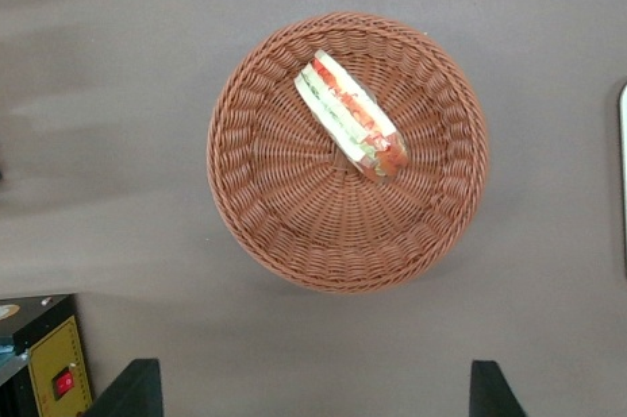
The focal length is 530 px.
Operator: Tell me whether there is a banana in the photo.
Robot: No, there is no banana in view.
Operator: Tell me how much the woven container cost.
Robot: I can't tell its price from a photo.
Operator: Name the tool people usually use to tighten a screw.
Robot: A screwdriver
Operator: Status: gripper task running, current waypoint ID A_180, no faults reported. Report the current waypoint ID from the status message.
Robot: A_180
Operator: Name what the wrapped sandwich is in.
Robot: A round woven basket
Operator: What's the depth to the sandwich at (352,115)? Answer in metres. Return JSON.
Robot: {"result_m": 0.485}
